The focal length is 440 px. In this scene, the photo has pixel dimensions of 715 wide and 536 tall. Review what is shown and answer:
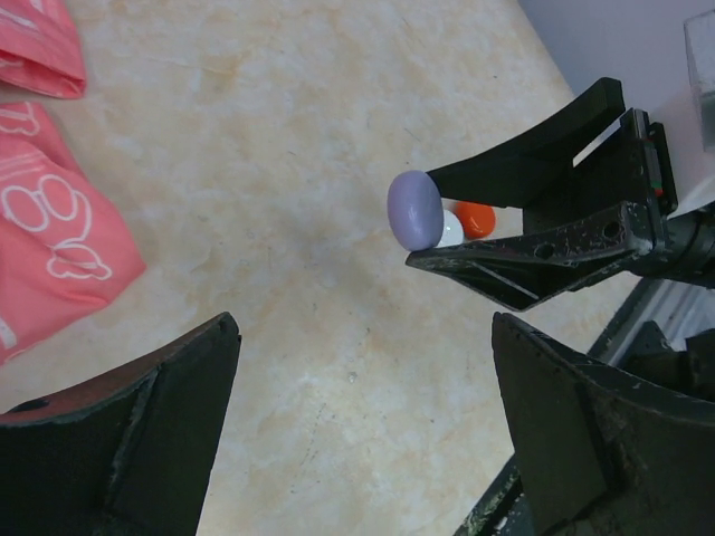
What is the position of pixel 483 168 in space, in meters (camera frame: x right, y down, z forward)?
(0.071, -0.060, 0.258)

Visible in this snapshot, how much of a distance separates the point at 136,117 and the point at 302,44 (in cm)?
19.0

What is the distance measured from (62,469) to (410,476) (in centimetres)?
34.9

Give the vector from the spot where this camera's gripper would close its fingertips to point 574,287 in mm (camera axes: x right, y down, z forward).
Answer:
(108, -9, 75)

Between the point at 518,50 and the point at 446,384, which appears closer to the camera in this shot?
the point at 446,384

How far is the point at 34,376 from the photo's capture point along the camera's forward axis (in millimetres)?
262

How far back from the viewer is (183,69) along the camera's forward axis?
36.7 cm

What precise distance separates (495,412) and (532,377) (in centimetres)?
35.3

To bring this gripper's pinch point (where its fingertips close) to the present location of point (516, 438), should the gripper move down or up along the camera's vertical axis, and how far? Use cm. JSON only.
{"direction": "down", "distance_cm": 3.0}

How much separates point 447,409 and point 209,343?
0.328 m

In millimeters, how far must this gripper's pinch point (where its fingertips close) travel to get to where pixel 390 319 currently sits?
255

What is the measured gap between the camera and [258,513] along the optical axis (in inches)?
11.94

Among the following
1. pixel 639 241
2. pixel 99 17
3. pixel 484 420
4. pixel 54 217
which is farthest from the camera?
pixel 484 420

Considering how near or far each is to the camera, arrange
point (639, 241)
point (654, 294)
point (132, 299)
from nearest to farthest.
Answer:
point (639, 241) → point (132, 299) → point (654, 294)

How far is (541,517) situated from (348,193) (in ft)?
1.125

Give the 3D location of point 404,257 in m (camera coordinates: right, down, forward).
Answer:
(0.041, -0.011, 0.430)

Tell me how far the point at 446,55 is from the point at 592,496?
0.571m

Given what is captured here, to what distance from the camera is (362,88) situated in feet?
1.524

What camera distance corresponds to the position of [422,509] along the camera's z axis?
1.200 ft

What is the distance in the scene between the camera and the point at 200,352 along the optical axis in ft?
0.377

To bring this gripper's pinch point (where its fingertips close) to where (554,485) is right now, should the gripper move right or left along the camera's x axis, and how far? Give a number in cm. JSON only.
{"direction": "right", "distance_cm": 4.3}

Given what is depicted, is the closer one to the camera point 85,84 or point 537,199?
point 537,199

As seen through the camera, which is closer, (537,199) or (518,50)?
(537,199)

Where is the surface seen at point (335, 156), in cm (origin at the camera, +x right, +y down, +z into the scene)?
(-2.7, -10.8, 42.2)

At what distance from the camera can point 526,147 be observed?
242 millimetres

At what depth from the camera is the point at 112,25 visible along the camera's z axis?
1.139 ft

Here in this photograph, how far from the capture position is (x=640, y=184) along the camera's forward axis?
0.195m
